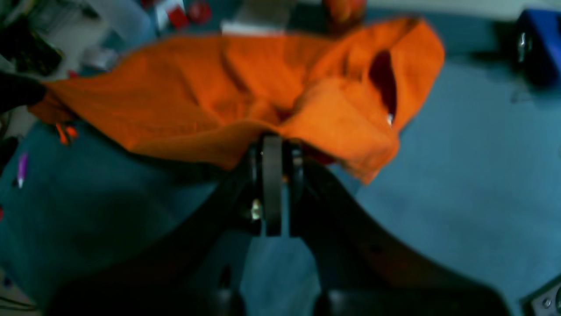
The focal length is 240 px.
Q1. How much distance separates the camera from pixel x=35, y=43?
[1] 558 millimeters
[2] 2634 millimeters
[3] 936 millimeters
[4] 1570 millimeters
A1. [1]

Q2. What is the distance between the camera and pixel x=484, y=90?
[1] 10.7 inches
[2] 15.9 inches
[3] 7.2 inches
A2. [1]

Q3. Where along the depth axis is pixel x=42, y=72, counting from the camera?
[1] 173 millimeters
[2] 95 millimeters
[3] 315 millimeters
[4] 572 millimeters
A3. [4]

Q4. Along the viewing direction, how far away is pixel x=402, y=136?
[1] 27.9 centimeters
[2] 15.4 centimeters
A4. [1]

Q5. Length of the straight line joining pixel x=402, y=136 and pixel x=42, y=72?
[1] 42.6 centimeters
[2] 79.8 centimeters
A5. [2]

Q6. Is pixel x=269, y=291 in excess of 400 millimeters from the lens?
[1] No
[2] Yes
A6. [1]

